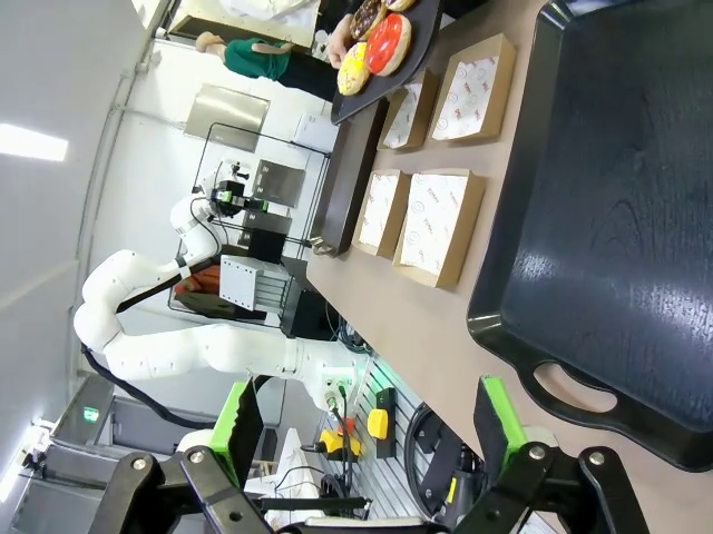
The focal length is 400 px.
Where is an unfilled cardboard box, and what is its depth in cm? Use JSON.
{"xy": [384, 241], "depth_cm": 65.3}
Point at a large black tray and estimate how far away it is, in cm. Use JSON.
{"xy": [595, 284], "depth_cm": 28.4}
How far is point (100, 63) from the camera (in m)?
2.614
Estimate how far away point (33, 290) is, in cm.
249.8
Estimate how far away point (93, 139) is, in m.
3.023
